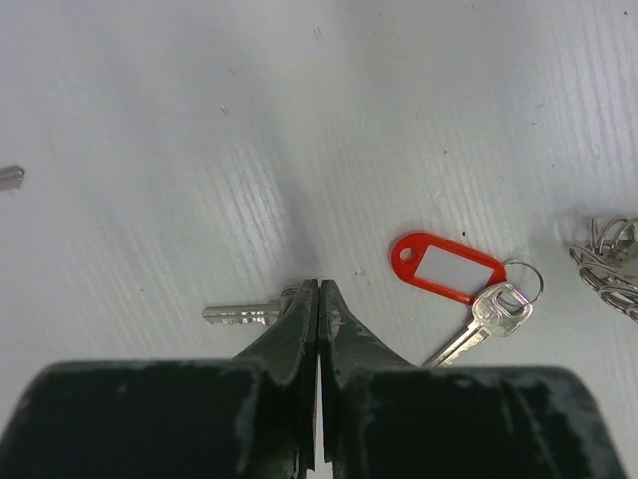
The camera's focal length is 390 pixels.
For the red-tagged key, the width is 2 cm.
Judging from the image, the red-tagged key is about 4 cm long.
